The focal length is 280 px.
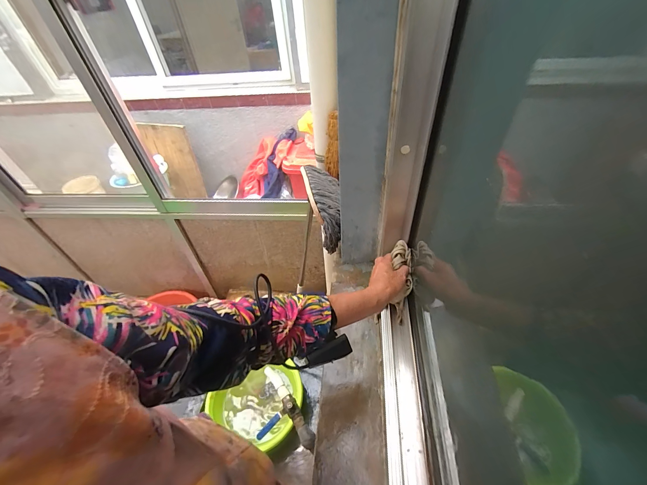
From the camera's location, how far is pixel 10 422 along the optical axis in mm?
123

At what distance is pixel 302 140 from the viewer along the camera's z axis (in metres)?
1.85

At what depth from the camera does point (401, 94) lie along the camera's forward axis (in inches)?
17.23

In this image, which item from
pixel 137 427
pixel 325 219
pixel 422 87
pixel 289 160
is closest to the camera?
pixel 137 427

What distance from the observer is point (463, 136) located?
1.718 feet

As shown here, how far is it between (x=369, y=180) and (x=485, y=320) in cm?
32.0

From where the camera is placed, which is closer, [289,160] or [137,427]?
[137,427]

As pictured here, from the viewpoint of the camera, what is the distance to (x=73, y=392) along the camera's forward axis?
141mm

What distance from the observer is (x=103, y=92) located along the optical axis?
3.068ft

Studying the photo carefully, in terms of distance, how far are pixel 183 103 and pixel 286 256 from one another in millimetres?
1457

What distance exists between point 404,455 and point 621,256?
1046mm

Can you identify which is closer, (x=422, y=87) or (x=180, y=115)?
(x=422, y=87)

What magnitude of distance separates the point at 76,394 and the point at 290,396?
761mm

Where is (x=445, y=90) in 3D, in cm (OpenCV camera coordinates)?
(15.9, -19.7, 36.2)

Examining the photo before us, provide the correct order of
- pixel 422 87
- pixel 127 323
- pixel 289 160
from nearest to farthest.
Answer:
pixel 127 323, pixel 422 87, pixel 289 160

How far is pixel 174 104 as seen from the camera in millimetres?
1994

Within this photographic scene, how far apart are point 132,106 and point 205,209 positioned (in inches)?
58.54

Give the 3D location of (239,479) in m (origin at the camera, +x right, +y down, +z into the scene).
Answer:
(-0.107, 0.302, 0.354)

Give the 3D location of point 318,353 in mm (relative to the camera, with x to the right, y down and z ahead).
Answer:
(-7, 163, 411)

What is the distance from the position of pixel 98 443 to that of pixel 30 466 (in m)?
0.03

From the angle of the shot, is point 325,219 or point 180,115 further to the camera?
point 180,115

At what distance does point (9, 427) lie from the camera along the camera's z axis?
0.12 m

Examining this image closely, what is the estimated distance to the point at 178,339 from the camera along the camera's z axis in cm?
23.6
